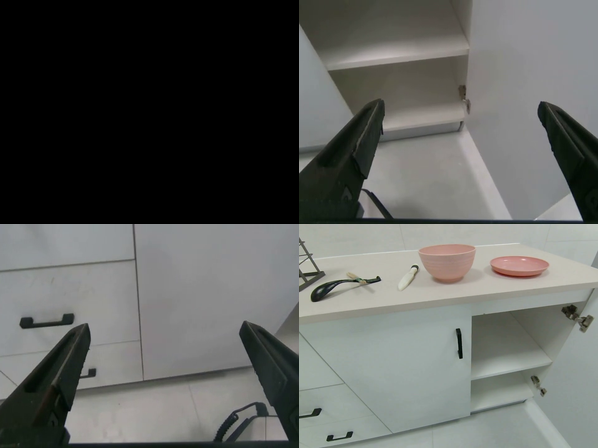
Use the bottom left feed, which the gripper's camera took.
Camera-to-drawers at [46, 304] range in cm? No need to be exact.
About 40 cm.
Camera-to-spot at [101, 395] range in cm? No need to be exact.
About 77 cm.
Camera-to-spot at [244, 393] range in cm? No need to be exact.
About 76 cm.
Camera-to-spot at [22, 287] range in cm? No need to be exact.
About 36 cm.
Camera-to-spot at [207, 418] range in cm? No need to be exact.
About 72 cm.
